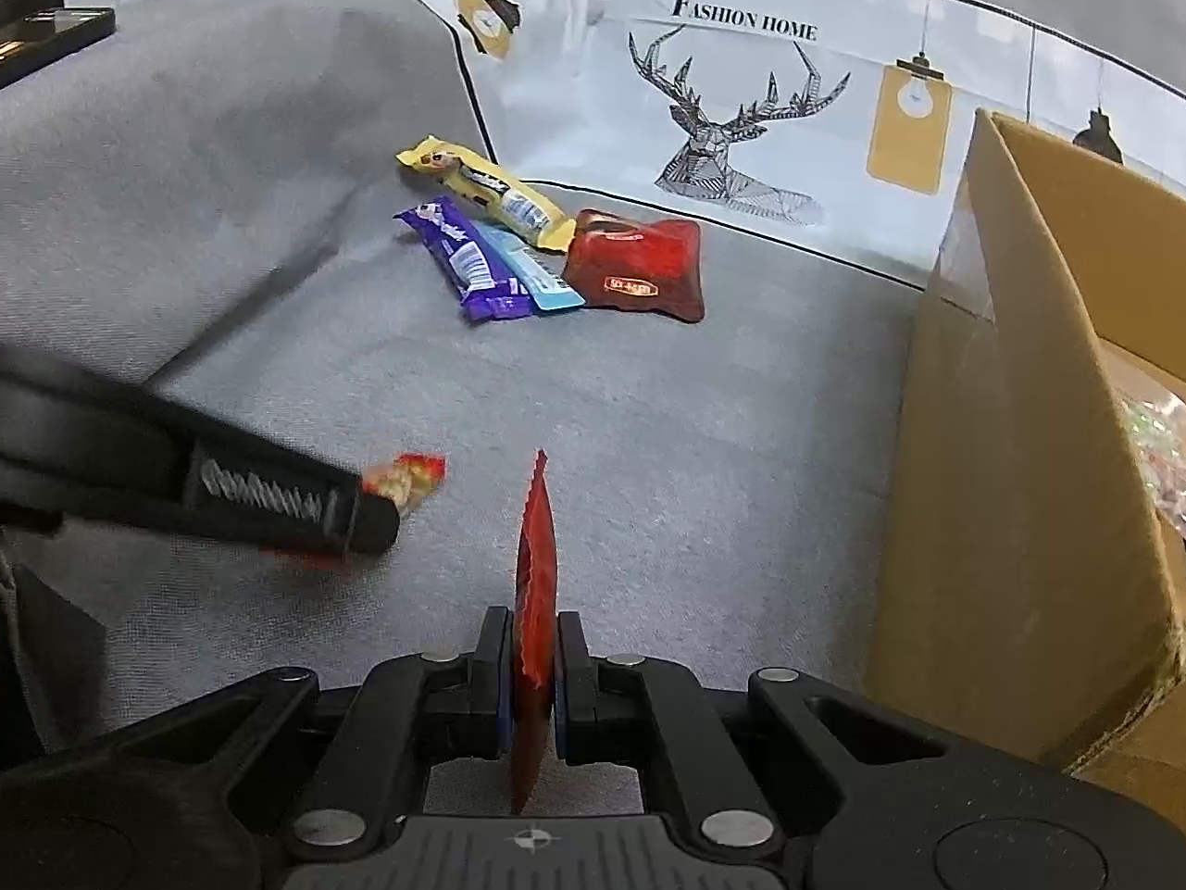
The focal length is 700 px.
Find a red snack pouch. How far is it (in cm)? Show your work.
Pixel: (620, 263)
Endpoints: (570, 251), (698, 272)
Apparent size = √((698 − 570)² + (272 − 251)²) = 130 px
Physical size ≈ 7.3 cm
Depth = focal length × physical size / apparent size = 700 × 7.3 / 130 = 39.3 cm
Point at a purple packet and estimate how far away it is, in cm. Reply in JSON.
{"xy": [486, 284], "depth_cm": 33.1}
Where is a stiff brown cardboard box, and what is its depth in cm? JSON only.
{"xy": [1042, 622], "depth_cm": 9.5}
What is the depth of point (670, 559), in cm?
23.2
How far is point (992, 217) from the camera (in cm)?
20.5
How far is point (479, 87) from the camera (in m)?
0.421
